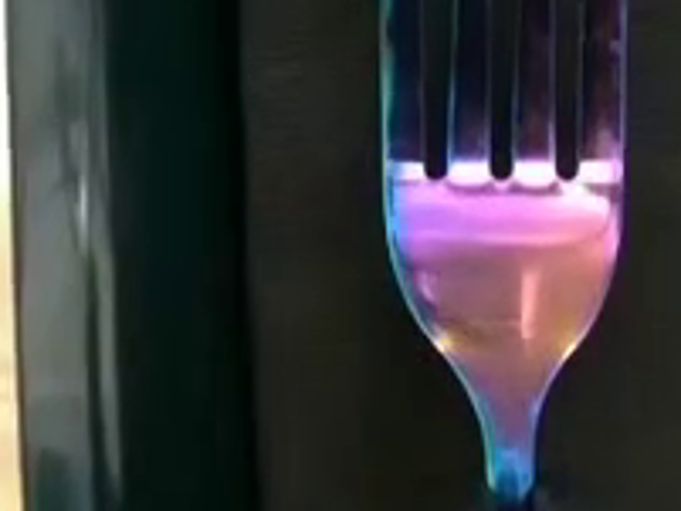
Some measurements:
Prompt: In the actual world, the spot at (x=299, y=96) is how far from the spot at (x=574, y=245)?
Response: Approx. 4cm.

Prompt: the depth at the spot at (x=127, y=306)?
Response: Approx. 11cm.

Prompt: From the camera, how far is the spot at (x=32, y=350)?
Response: Approx. 11cm.

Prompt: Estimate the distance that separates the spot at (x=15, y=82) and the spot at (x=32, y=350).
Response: Approx. 3cm.

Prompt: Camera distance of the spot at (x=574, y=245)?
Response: Approx. 11cm.

